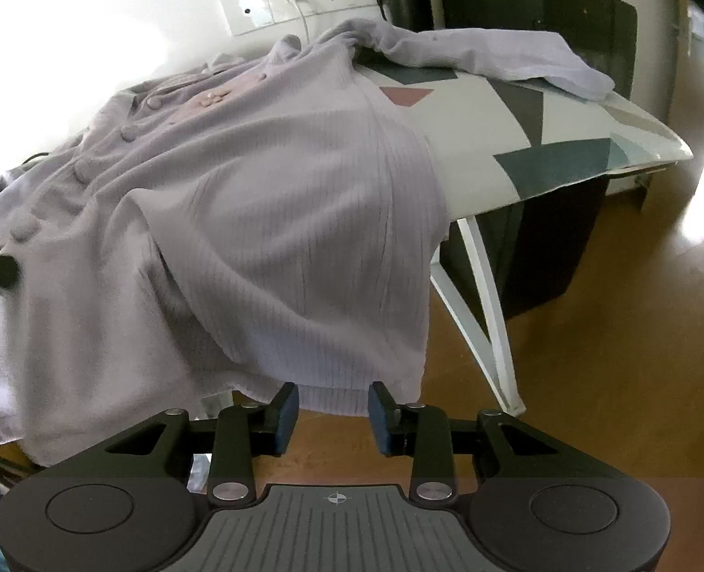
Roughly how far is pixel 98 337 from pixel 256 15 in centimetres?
64.4

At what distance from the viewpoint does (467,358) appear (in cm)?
87.7

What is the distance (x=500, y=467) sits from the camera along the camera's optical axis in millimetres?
59

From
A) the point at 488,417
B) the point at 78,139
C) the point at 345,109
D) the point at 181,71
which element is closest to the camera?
the point at 488,417

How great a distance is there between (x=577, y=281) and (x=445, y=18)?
0.836 m

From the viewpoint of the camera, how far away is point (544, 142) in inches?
7.82

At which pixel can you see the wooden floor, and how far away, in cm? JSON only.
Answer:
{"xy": [603, 355], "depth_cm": 78.3}

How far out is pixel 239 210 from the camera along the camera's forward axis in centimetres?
17.3

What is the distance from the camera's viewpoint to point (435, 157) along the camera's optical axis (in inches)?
7.77

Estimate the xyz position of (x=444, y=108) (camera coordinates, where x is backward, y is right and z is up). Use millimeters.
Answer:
(-242, 73, 139)

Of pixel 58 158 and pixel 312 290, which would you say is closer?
pixel 312 290

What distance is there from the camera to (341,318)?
17.9cm

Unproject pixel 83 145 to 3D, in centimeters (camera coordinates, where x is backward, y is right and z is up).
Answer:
(-30.3, -31.9, 17.7)

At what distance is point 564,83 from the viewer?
249 mm

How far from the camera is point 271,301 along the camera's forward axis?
0.541ft

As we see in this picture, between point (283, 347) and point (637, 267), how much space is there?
130.6 cm

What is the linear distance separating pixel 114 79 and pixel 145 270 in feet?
2.061

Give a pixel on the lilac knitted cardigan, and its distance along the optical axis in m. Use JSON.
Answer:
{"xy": [238, 207], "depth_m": 0.174}

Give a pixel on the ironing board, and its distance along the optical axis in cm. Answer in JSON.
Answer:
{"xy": [580, 138], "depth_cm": 19.9}

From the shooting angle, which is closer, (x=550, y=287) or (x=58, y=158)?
(x=58, y=158)
